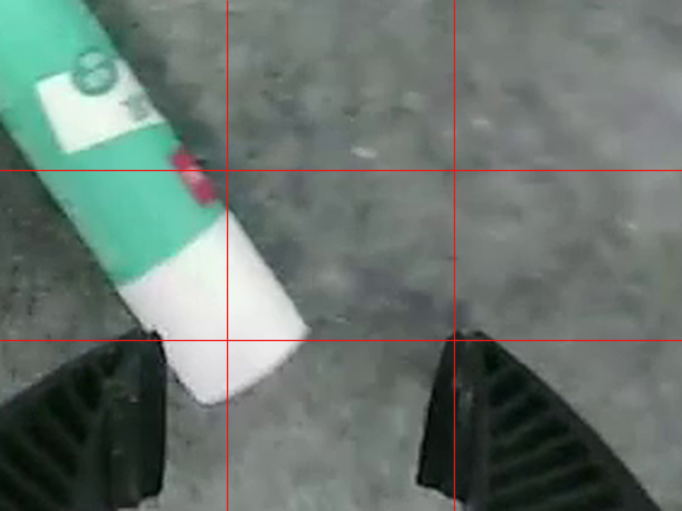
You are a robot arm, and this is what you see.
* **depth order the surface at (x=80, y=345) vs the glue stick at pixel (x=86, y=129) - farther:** the surface at (x=80, y=345)
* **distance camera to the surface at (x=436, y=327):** 17.2 cm
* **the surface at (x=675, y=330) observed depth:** 17.3 cm
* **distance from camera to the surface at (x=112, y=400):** 11.8 cm
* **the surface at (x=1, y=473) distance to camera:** 10.4 cm
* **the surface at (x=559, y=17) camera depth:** 16.5 cm
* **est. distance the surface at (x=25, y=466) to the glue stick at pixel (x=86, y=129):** 5.5 cm
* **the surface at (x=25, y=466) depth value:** 10.8 cm
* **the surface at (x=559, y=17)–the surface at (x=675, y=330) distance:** 5.1 cm
